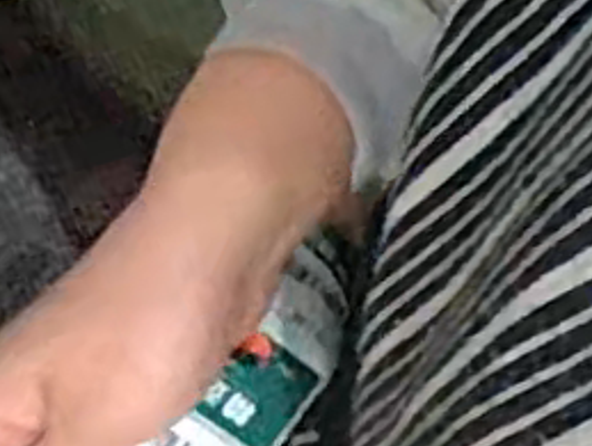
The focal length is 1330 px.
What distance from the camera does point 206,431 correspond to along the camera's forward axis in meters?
0.40

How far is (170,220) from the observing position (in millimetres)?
379

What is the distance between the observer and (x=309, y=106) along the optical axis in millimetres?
381

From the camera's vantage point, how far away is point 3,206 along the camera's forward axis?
1.849 ft

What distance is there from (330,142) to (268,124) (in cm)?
2.0

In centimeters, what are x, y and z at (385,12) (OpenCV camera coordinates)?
(2.5, -5.9, 37.1)

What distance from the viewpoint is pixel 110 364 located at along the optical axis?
369 mm

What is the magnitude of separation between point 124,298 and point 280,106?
0.227 feet

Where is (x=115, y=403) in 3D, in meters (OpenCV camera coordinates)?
(-0.049, 0.050, 0.369)

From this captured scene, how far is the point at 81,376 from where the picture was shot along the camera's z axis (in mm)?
369

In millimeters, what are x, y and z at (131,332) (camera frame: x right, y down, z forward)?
(-45, 30, 370)

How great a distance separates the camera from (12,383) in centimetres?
38.1

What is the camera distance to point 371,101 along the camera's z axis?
0.39 meters

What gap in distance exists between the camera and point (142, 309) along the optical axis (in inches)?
14.64
